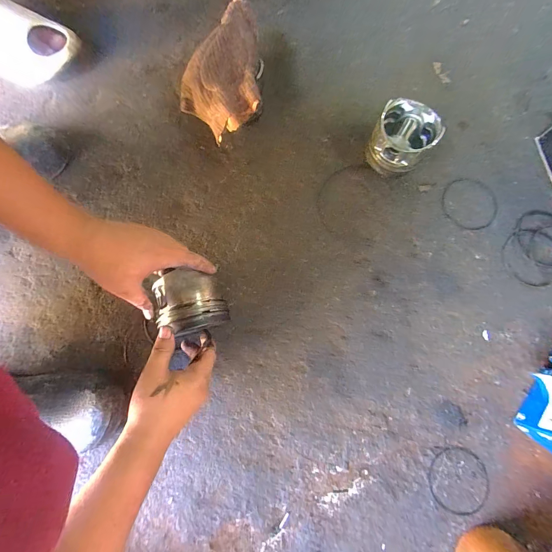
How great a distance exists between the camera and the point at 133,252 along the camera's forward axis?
35.2 cm

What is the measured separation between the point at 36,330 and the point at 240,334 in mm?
319

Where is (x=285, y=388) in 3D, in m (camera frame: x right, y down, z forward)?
(0.014, 0.170, 0.463)

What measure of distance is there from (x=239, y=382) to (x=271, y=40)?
64.0cm

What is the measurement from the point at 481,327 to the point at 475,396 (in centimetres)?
10.6

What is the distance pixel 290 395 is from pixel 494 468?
1.024ft

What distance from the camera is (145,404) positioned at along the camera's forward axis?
0.33 meters

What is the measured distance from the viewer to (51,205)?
0.31 m

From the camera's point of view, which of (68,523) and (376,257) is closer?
(68,523)

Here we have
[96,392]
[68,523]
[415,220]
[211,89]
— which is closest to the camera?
[68,523]

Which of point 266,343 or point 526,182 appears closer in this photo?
point 266,343

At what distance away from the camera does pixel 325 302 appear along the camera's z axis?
1.612 feet

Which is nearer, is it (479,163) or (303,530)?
(303,530)

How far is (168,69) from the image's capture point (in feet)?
1.92

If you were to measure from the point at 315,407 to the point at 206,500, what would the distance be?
20.1 cm

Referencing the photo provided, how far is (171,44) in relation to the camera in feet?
1.94

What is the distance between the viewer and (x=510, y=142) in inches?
21.66

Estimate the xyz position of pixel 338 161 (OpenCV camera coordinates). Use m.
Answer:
(0.110, -0.201, 0.538)

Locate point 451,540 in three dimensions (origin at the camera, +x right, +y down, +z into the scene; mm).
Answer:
(246, 370, 429)

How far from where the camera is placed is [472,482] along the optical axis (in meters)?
0.44

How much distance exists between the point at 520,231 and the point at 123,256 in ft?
2.00

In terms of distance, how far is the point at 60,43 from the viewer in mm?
550

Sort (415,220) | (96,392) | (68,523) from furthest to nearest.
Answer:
1. (415,220)
2. (96,392)
3. (68,523)
